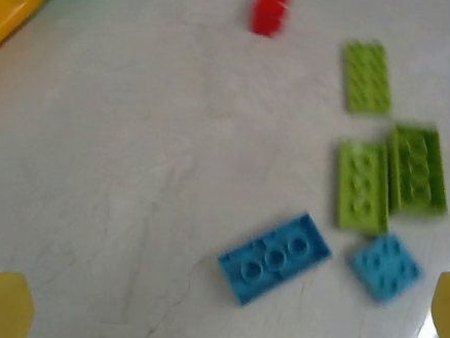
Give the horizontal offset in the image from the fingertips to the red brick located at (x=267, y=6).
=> 1.2 in to the right.
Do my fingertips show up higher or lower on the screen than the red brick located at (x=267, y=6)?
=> Lower.
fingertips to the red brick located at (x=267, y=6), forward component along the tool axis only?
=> About 10.2 in.
